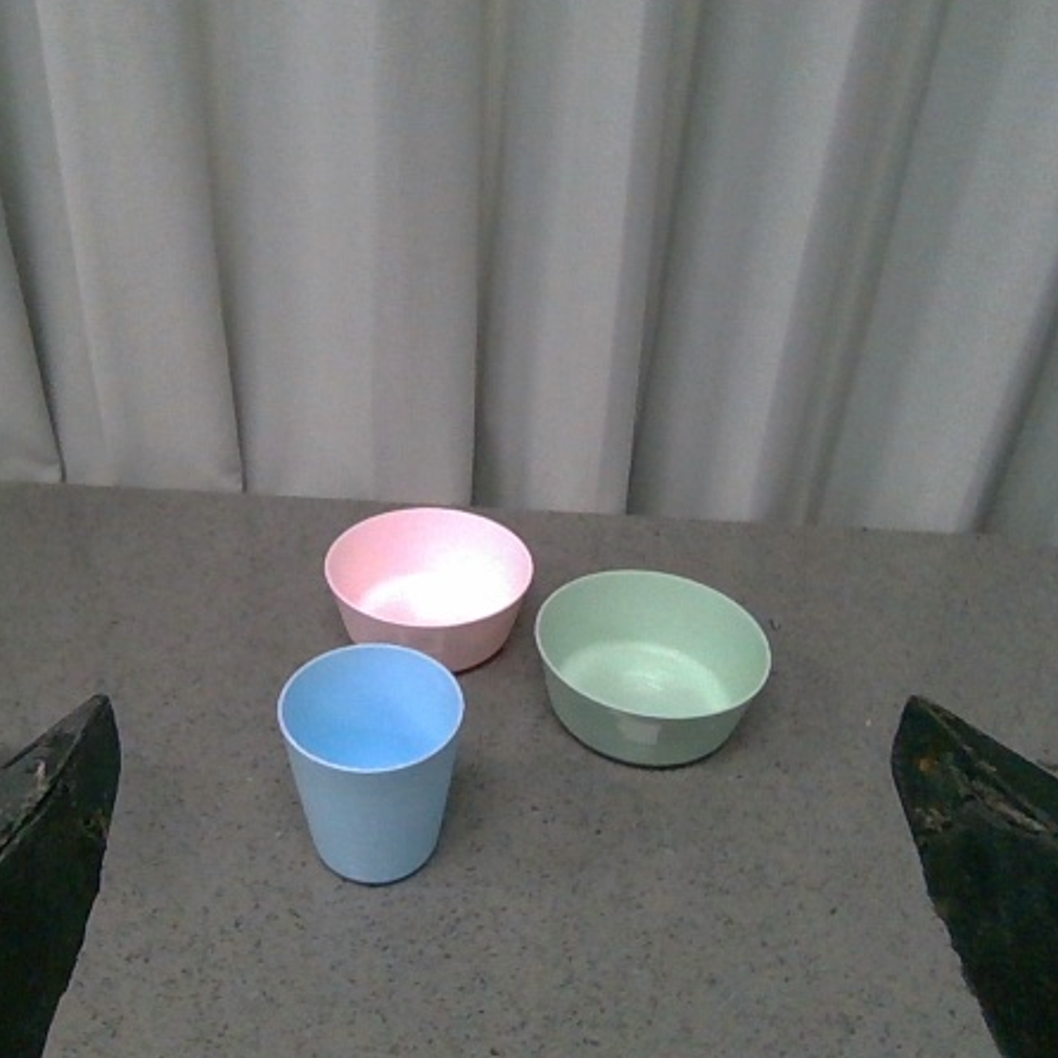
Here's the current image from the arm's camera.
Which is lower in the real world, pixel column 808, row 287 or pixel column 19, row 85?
pixel column 808, row 287
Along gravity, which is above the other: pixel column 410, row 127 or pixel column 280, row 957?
pixel column 410, row 127
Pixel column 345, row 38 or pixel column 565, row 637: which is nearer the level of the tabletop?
pixel column 565, row 637
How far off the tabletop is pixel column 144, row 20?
approximately 319 mm
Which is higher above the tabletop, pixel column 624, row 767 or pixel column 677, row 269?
pixel column 677, row 269
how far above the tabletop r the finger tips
approximately 282 mm
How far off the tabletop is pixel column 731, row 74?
approximately 288 mm
